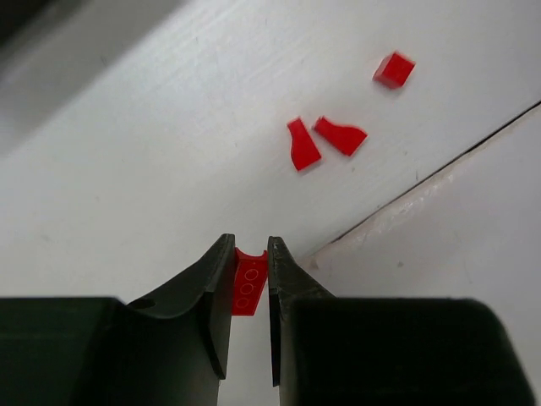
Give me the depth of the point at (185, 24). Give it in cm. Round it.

22 cm.

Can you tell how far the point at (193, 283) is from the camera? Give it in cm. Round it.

9 cm.

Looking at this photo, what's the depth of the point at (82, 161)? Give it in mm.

245 mm.

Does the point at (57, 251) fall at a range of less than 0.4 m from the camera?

Yes.

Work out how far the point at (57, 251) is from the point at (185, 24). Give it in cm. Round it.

20 cm.

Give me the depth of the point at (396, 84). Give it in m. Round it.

0.21 m.

